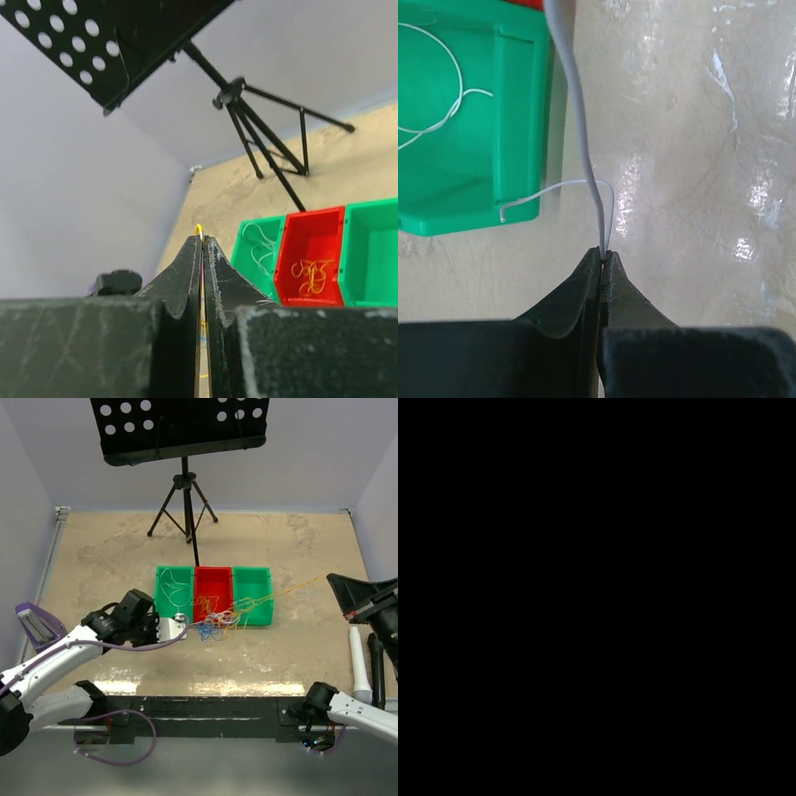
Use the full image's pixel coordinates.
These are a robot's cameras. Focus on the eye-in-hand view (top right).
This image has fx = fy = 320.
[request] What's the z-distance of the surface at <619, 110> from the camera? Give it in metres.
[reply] 0.204
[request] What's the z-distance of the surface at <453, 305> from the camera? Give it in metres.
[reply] 0.302
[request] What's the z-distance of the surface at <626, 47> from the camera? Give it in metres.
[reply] 0.192
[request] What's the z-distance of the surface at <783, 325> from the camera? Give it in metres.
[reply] 0.212
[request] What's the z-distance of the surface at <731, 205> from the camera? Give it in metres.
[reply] 0.200
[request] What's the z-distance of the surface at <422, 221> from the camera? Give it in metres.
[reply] 0.177
